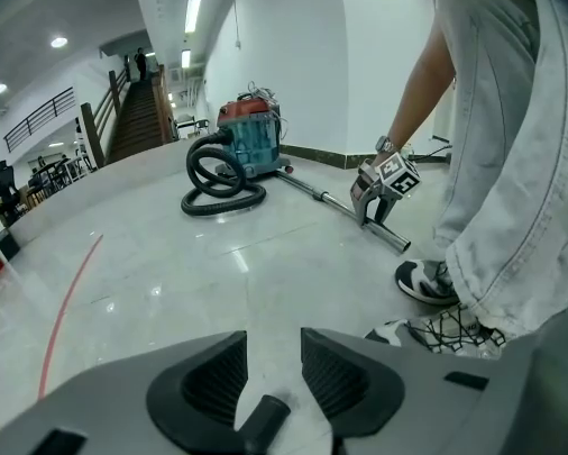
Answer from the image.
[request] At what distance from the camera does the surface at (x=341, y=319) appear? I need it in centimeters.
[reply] 25.5
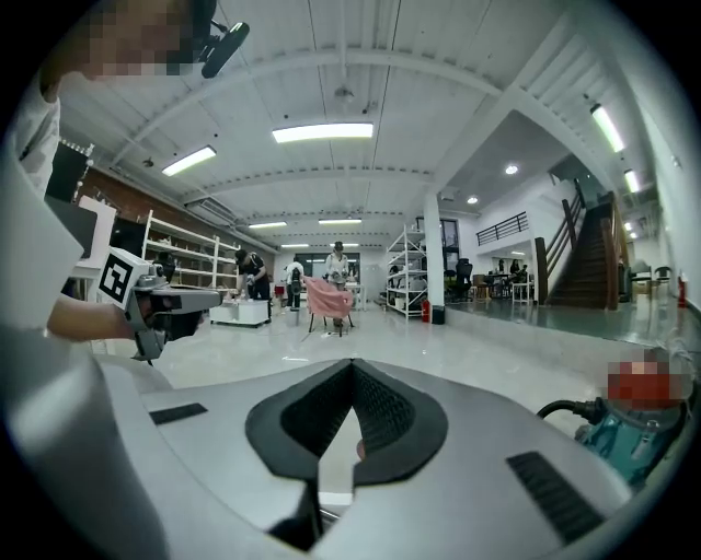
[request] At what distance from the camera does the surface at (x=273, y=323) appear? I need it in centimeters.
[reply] 290.2
